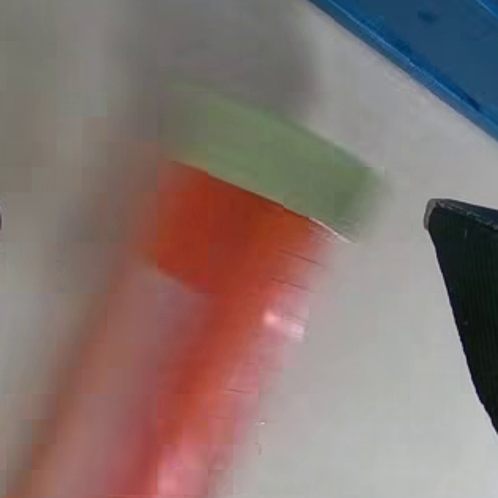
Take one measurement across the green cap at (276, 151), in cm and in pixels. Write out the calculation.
Actual span ~ 1.6 cm
Endpoints: (257, 194), (289, 124)
Apparent span = sqrt((289 - 257)**2 + (194 - 124)**2) = 77 px
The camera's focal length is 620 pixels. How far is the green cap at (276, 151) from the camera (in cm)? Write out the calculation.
Depth = focal length * actual span / apparent span = 620 * 1.6 / 77 = 12.9 cm
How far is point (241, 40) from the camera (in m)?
0.124
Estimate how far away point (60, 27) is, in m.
0.113
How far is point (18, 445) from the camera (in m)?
0.116
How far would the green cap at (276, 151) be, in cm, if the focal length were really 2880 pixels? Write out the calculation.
Depth = focal length * actual span / apparent span = 2880 * 1.6 / 77 = 59.8 cm
